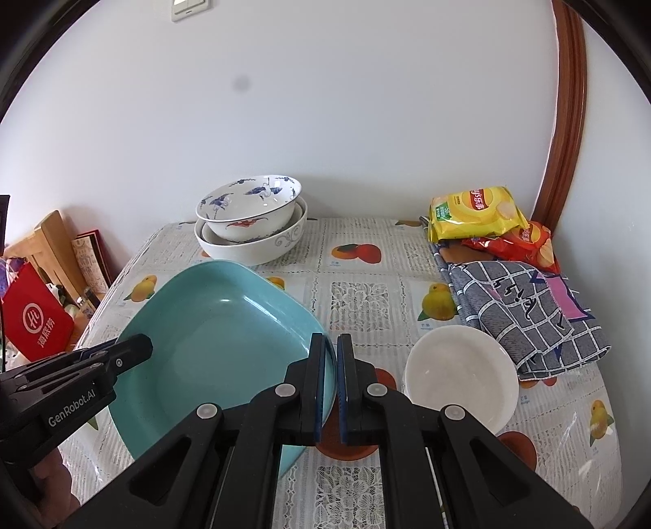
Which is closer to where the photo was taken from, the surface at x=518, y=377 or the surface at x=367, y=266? The surface at x=518, y=377 is in front.
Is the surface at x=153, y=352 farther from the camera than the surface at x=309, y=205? No.
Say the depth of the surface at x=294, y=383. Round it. 8 cm from the camera.
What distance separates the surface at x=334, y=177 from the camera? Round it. The depth is 47 cm.
